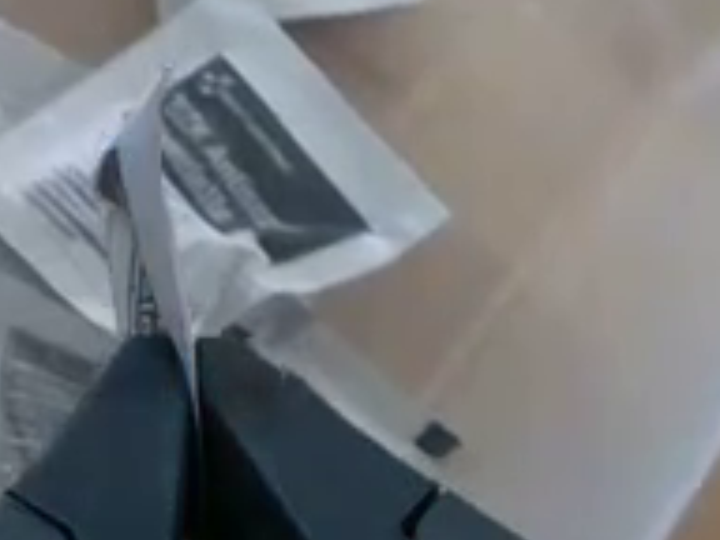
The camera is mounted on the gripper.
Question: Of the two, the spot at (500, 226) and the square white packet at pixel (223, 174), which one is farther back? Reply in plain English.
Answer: Farther: the spot at (500, 226)

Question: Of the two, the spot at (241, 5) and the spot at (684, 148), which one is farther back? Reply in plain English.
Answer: Farther: the spot at (684, 148)

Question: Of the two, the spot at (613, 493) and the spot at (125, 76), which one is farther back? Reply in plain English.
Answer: Farther: the spot at (613, 493)

